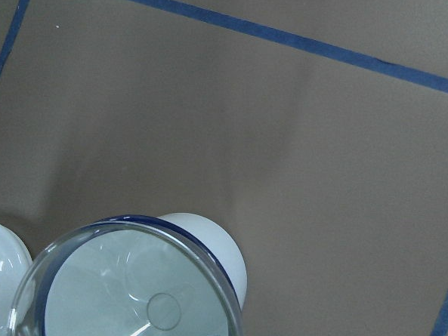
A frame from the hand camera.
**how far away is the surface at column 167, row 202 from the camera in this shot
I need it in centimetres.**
27 cm

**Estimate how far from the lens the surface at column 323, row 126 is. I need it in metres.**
0.26 m

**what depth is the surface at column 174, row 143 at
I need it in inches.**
11 in

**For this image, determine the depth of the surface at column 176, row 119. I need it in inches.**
11 in

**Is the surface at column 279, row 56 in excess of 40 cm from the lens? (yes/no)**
no

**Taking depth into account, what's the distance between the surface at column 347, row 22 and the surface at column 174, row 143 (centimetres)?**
16 cm

